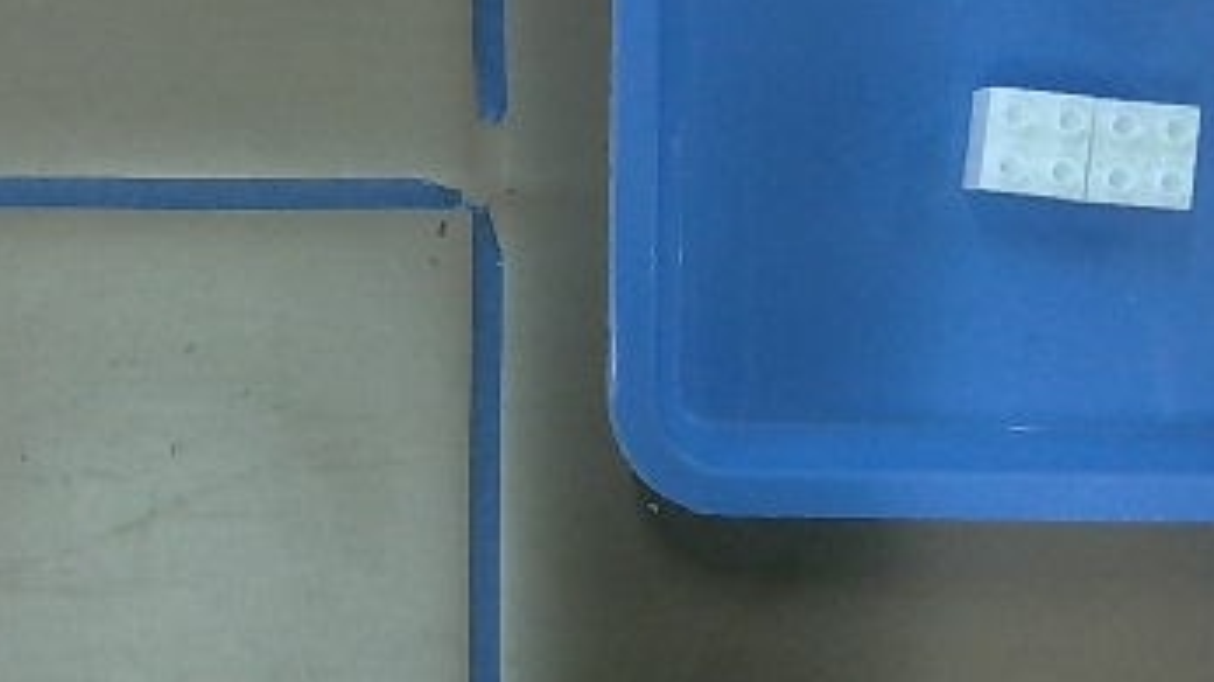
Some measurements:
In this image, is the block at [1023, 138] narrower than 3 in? Yes
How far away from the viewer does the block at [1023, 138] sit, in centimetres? It's about 50.3 cm away.
